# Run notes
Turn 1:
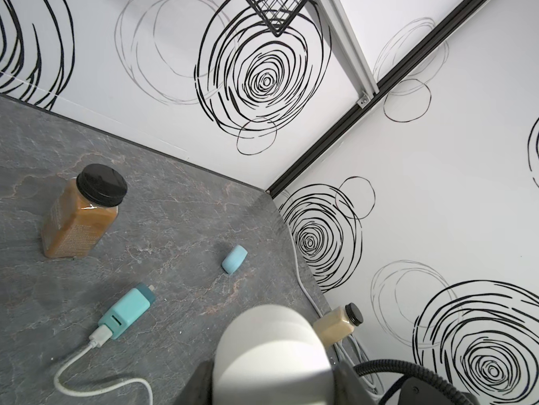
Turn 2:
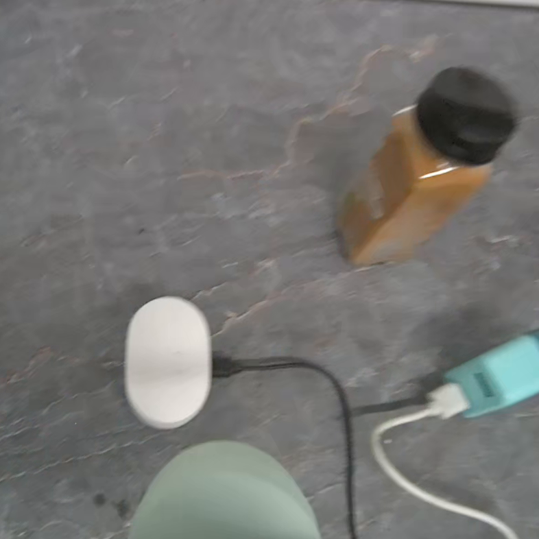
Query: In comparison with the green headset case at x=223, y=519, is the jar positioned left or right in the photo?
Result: right
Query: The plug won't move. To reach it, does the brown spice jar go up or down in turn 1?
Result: down
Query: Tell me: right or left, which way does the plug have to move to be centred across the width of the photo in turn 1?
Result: right
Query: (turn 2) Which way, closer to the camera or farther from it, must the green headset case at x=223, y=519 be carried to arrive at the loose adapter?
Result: farther
